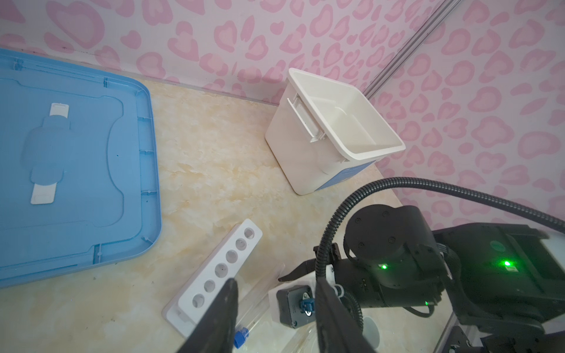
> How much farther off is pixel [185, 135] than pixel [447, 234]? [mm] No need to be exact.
194 millimeters.
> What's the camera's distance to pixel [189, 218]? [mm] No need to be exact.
322 millimeters.
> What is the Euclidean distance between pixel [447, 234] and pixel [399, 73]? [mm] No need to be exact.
780 millimeters.
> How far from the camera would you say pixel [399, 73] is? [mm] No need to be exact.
781 millimeters.
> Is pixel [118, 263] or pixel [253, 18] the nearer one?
Pixel [118, 263].
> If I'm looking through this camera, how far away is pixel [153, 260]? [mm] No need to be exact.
268 millimeters.
